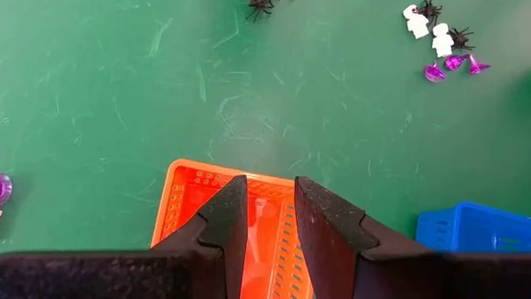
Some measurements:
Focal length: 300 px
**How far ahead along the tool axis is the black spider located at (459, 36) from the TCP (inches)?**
About 9.8 in.

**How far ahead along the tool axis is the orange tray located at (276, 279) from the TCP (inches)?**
About 3.8 in.

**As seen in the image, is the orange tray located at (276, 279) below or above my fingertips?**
Below.

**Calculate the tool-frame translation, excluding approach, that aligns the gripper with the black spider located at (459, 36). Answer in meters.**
Right: 0.226 m and up: 0.049 m.

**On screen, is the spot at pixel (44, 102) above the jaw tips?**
Yes.

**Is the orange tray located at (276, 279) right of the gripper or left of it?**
Right.

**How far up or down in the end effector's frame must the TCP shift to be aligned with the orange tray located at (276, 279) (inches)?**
Down: 5.6 in.

